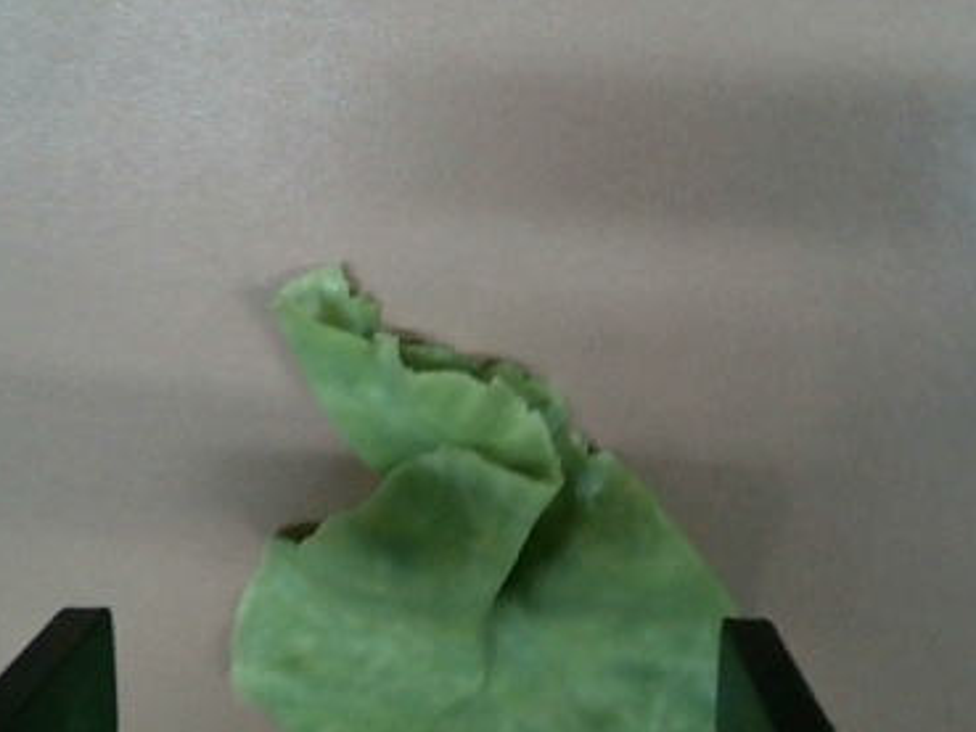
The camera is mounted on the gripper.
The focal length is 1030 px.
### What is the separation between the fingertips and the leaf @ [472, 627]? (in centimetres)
6.0 cm

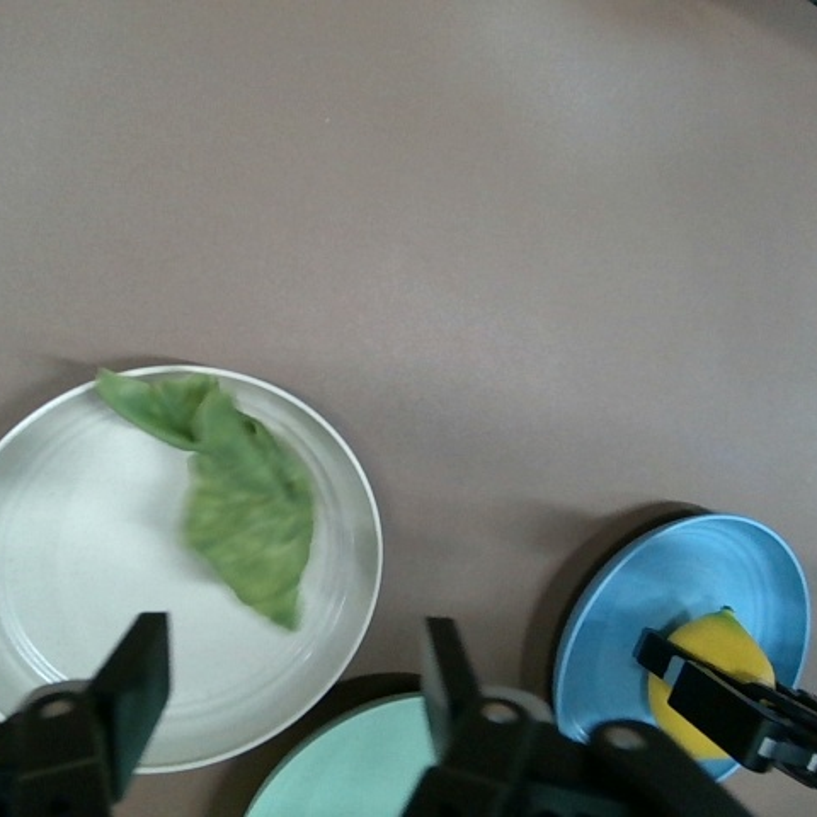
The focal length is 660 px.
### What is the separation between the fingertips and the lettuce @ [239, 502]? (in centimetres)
14.1 cm

